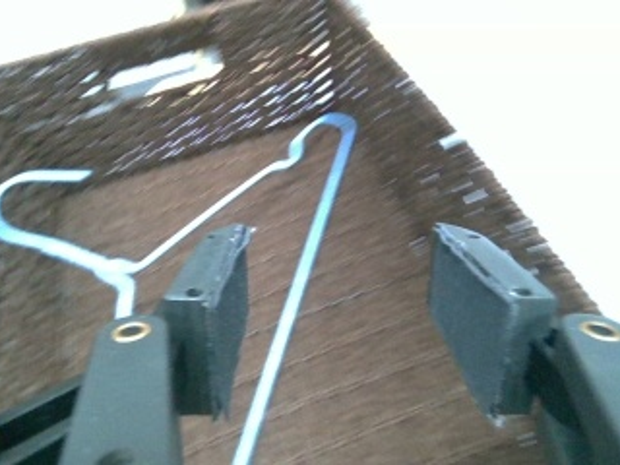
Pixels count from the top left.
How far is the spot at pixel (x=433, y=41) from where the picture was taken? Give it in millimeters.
451 mm

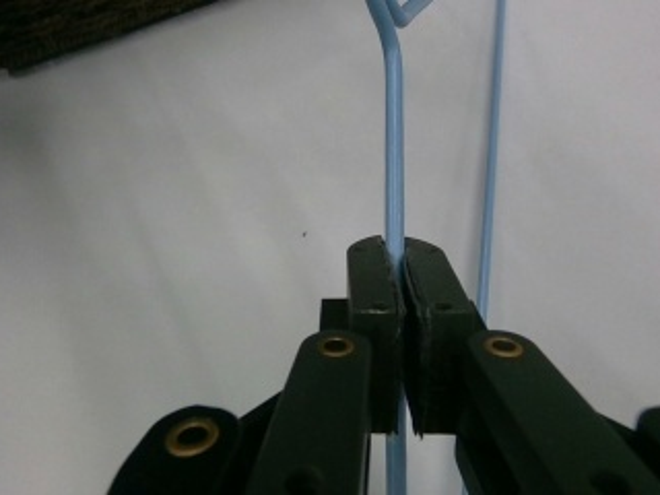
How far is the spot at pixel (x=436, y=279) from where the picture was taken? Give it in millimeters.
86 mm

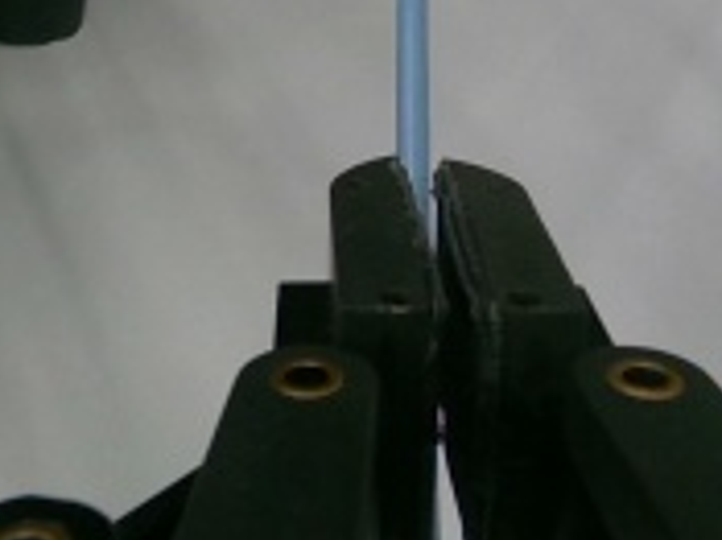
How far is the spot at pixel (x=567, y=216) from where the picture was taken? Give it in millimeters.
221 mm

